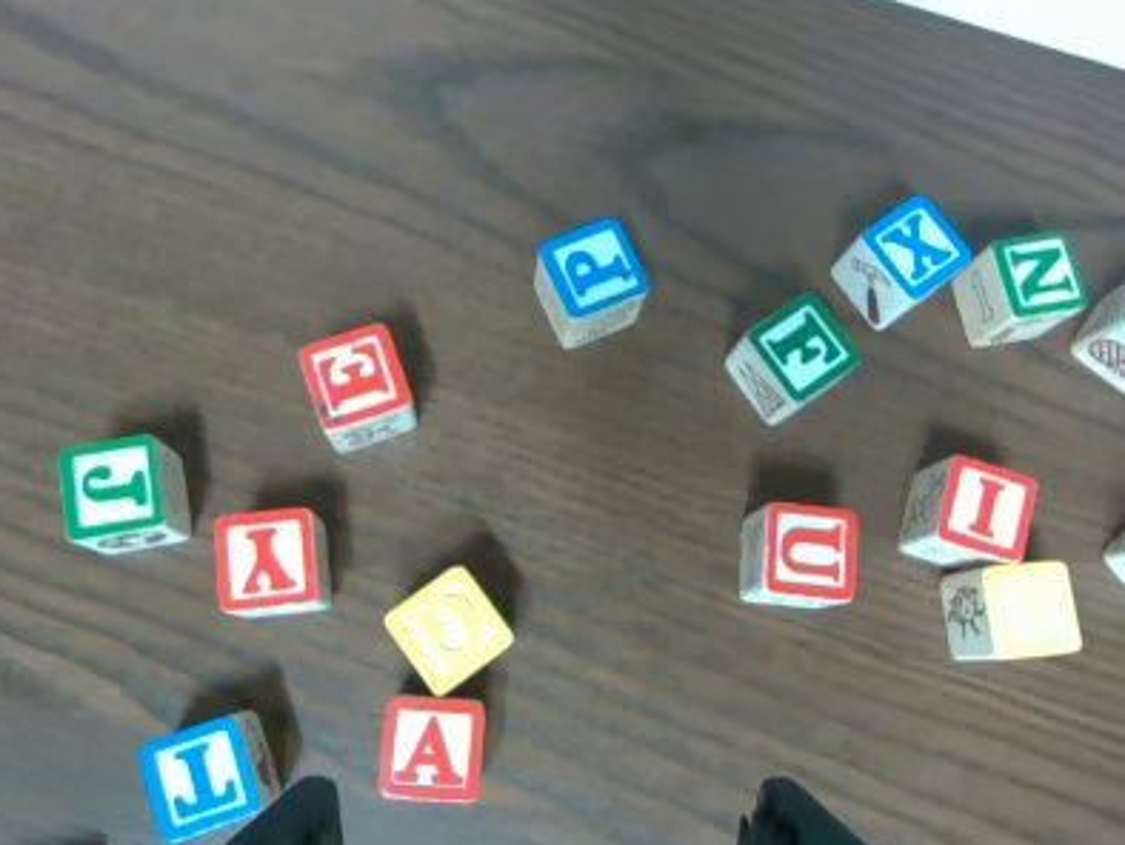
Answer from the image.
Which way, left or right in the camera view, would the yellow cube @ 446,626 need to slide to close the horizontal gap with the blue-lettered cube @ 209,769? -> left
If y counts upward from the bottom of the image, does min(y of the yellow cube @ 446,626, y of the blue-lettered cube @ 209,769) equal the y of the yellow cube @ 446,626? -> no
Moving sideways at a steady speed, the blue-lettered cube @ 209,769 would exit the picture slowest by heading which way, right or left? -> right
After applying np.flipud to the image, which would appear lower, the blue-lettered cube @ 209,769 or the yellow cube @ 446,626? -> the yellow cube
